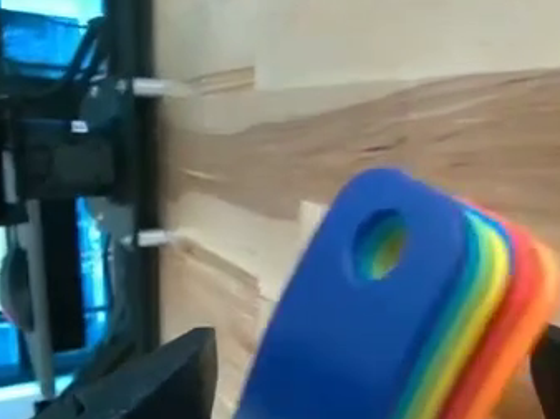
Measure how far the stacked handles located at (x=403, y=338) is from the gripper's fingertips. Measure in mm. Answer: ~33mm
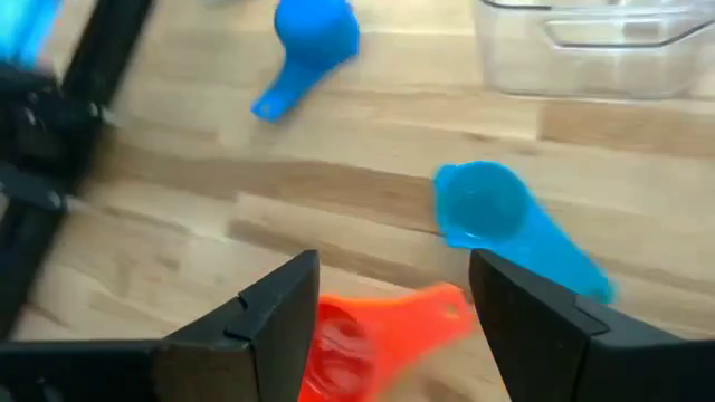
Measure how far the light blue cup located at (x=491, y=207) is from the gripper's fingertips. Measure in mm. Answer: ~168mm
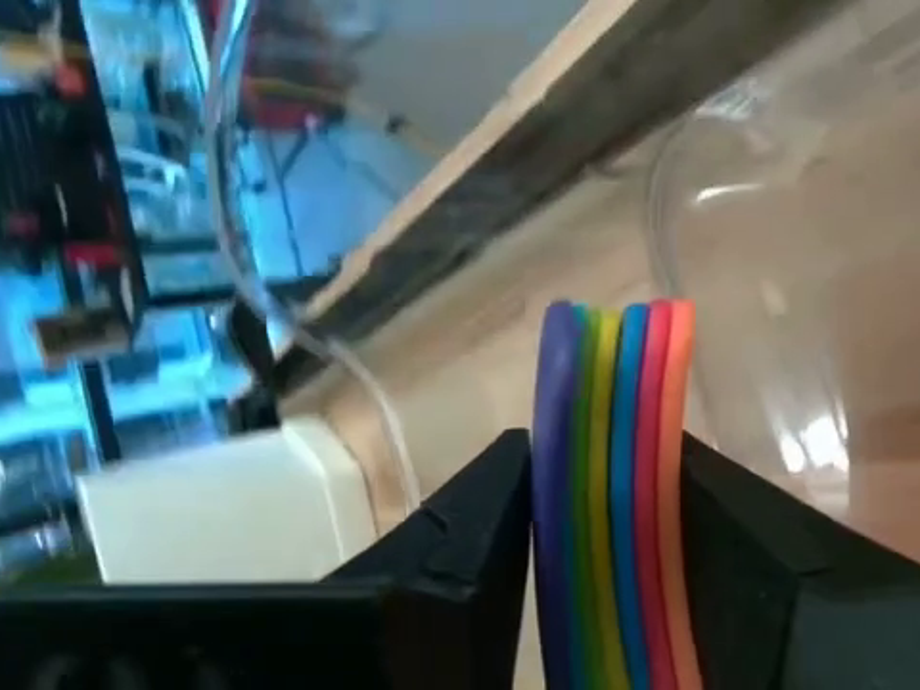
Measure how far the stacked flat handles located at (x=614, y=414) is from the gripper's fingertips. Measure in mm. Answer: ~24mm
